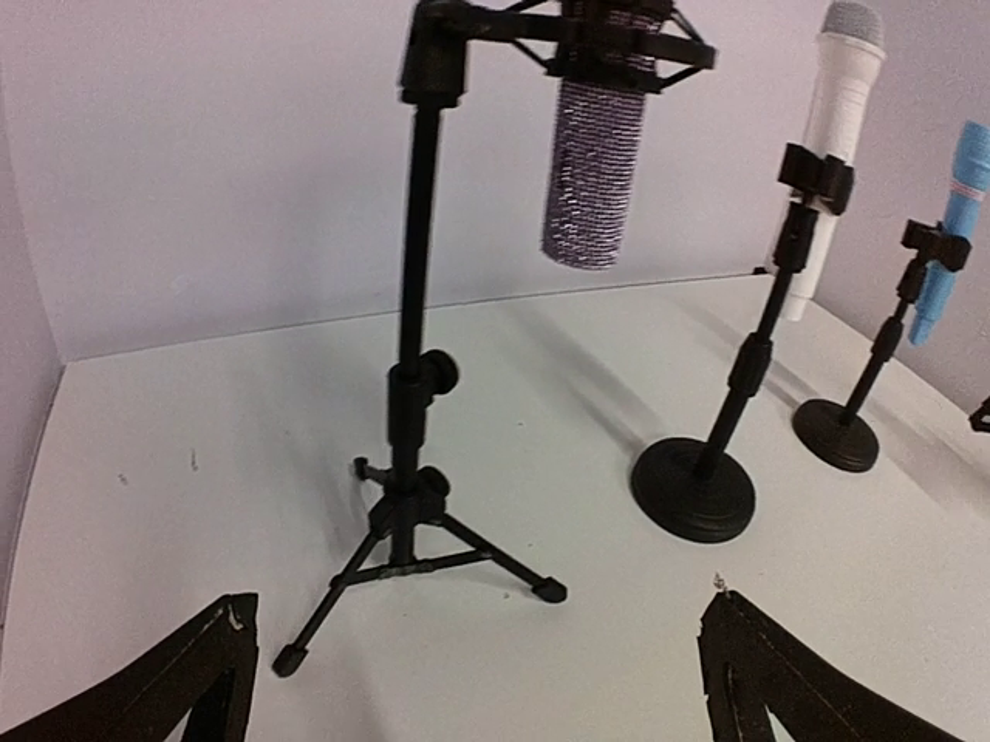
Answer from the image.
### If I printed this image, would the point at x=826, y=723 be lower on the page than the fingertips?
yes

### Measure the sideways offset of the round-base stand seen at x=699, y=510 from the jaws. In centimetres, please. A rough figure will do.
17 cm to the right

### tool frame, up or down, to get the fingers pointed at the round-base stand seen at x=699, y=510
down

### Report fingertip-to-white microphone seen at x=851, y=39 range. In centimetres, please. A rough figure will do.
37 cm

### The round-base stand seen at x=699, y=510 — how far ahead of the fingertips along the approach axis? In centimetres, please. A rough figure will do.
22 cm

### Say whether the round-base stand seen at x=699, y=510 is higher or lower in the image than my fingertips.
higher

